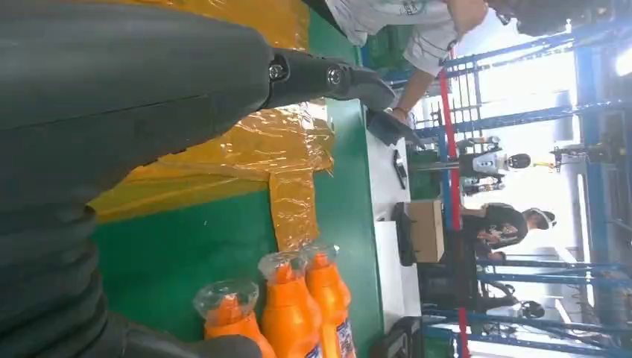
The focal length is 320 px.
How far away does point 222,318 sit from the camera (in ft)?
0.957

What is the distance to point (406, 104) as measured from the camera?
1.016m

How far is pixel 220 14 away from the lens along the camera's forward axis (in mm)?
366

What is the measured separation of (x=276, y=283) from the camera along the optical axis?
38.2cm

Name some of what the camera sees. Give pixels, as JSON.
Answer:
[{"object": "sheet", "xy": [247, 149]}]

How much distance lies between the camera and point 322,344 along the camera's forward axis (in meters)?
0.432

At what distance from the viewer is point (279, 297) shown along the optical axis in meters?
0.378
